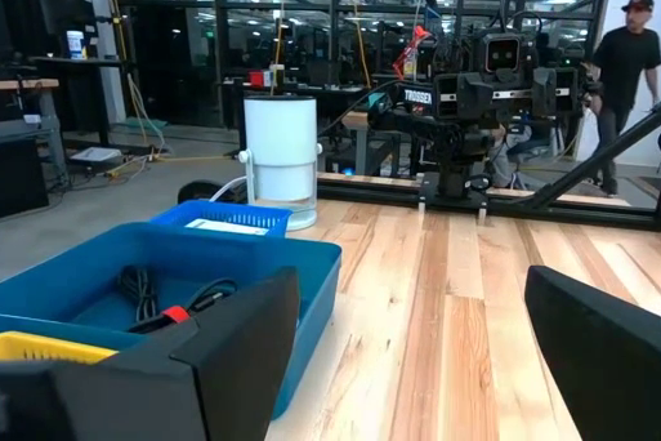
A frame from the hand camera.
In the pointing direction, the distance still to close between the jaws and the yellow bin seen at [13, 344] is 0.13 metres.
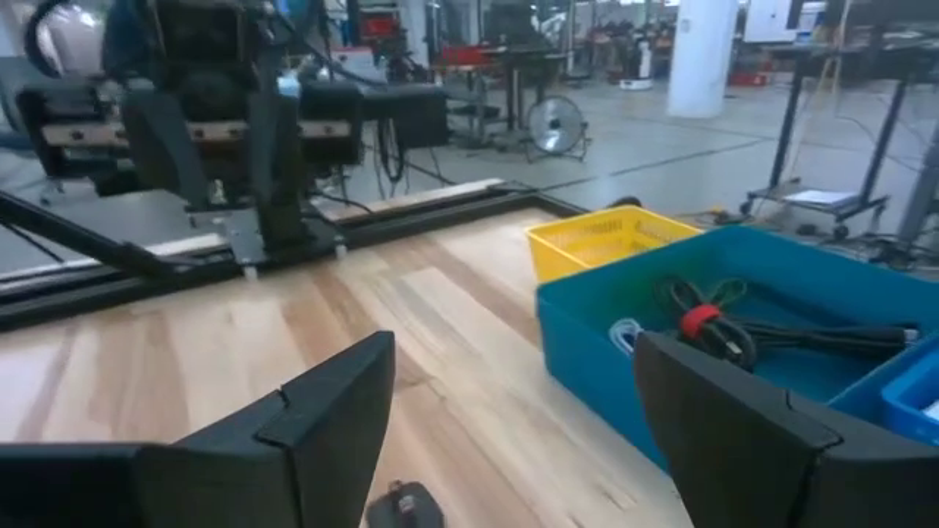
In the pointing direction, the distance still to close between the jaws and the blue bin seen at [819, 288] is 0.28 metres.
